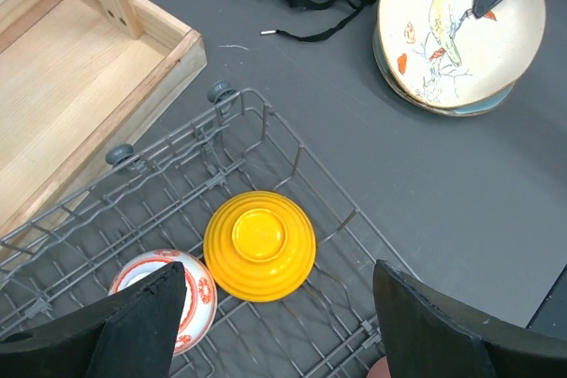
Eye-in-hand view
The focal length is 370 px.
When the yellow plate seen at (258, 237) is moved to the red-white bowl seen at (198, 309), is the motion up or down in the image?
Down.
In the camera image, which side of the yellow plate seen at (258, 237) is the hand on: right or left?
Right.
In which horizontal direction in the image should the gripper be moved to line up with the red-white bowl seen at (198, 309)?
Left.
